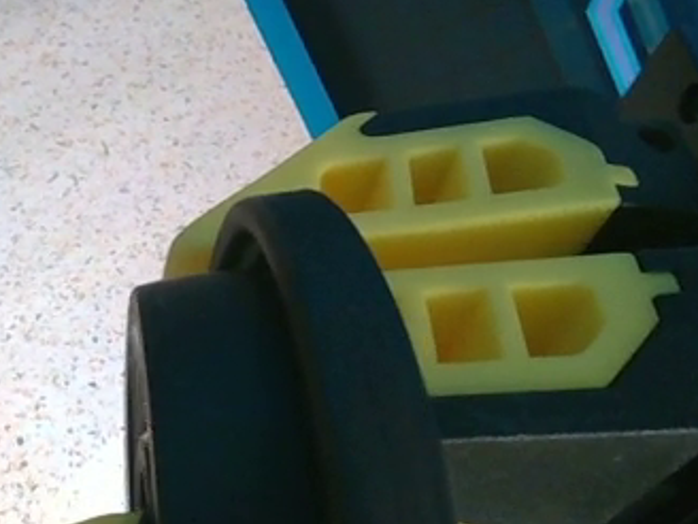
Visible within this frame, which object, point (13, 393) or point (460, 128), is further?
point (13, 393)

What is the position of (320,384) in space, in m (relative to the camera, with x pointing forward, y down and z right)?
(0.068, 0.010, -0.002)

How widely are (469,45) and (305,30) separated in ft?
0.44

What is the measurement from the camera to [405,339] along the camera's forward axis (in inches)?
2.79

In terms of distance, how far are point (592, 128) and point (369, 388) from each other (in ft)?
0.24

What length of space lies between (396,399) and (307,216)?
0.02 metres

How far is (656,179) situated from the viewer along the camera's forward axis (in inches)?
4.75

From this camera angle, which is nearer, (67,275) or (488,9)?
(67,275)

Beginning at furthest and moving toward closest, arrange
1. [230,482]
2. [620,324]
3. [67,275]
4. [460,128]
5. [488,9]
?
[488,9] → [67,275] → [460,128] → [620,324] → [230,482]

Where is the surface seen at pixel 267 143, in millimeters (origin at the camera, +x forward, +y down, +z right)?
(577, -83, -58)

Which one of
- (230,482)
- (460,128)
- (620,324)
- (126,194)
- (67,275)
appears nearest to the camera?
(230,482)

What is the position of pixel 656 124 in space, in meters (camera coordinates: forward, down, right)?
(0.131, -0.021, 0.046)

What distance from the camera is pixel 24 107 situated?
407 millimetres

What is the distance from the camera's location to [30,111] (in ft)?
1.34

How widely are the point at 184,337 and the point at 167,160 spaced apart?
0.43m

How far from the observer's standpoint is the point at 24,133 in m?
0.40

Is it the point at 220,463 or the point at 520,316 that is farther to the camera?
the point at 520,316

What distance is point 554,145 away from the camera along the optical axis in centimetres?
12.2

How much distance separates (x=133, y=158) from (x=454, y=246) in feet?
1.24

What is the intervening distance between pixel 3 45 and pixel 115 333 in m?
0.16

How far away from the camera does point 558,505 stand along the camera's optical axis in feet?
0.34

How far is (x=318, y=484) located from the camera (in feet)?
0.22

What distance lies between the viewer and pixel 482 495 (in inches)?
3.99
